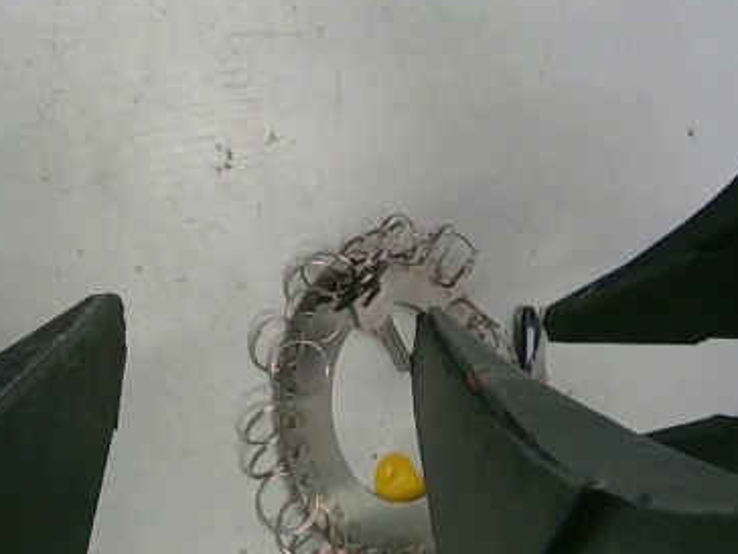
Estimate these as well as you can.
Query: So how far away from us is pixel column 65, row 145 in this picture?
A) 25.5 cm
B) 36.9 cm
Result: A) 25.5 cm
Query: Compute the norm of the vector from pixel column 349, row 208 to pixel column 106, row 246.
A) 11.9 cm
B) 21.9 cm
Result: A) 11.9 cm
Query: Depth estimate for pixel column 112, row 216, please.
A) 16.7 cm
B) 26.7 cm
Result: B) 26.7 cm
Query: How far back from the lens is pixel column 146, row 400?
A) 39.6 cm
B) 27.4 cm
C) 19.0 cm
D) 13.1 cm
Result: B) 27.4 cm
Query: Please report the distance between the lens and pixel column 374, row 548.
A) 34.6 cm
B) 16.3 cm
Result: A) 34.6 cm
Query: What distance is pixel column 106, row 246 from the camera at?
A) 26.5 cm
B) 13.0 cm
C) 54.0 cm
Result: A) 26.5 cm
